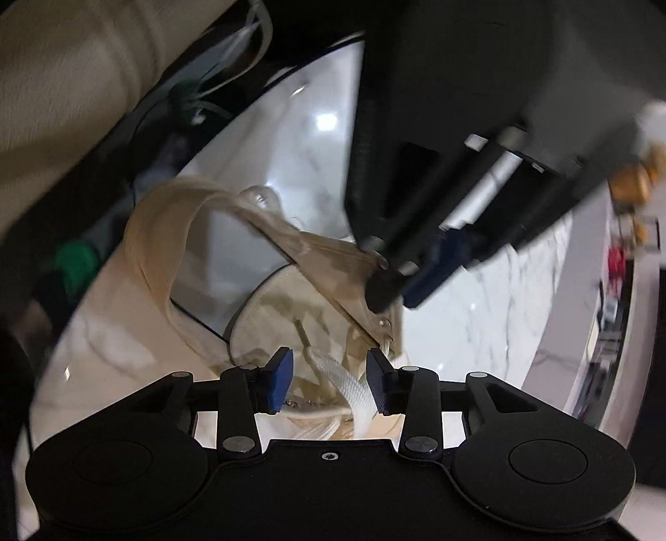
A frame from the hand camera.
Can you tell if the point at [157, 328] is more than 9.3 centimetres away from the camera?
Yes.

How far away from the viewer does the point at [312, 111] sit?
Roughly 22 centimetres.

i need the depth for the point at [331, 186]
Roughly 24 centimetres.

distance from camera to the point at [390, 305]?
Roughly 17 centimetres.

